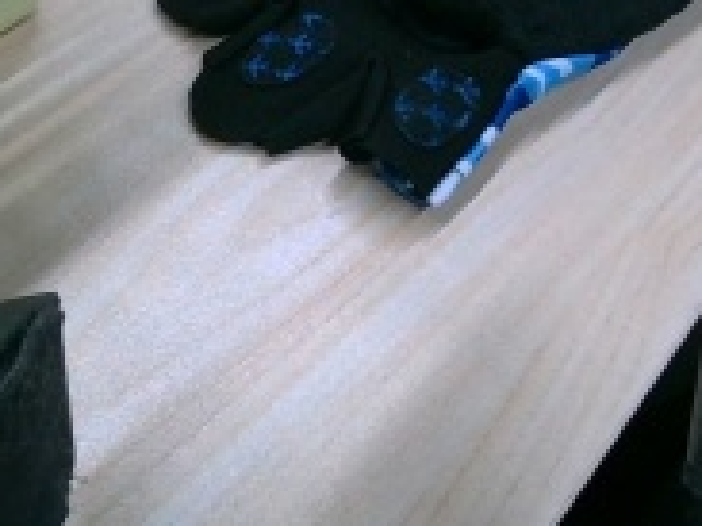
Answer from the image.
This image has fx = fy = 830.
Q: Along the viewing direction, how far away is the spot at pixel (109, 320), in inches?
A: 4.9 in
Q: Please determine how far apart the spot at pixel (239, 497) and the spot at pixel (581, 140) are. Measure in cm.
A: 9.5 cm
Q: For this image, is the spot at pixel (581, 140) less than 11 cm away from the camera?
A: No
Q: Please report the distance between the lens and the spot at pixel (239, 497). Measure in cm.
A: 11.4 cm
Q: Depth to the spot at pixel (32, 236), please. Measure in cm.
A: 13.0 cm
